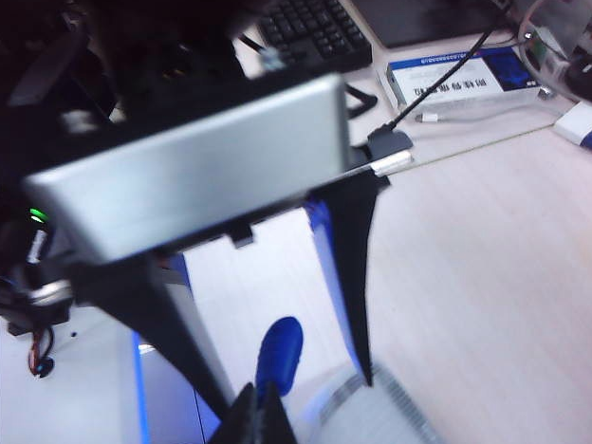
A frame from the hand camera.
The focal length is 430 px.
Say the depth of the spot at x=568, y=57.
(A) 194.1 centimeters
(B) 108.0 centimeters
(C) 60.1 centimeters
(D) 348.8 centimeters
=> (C) 60.1 centimeters
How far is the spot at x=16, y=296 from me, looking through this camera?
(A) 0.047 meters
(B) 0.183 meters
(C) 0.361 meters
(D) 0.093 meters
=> (C) 0.361 meters
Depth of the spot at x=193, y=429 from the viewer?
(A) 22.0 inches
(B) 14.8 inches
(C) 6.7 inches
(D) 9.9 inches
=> (B) 14.8 inches
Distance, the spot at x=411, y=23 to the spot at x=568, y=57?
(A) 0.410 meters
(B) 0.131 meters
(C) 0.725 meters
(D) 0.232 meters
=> (D) 0.232 meters
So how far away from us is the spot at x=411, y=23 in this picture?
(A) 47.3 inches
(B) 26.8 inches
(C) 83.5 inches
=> (B) 26.8 inches
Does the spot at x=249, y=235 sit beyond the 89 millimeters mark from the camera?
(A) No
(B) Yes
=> (B) Yes
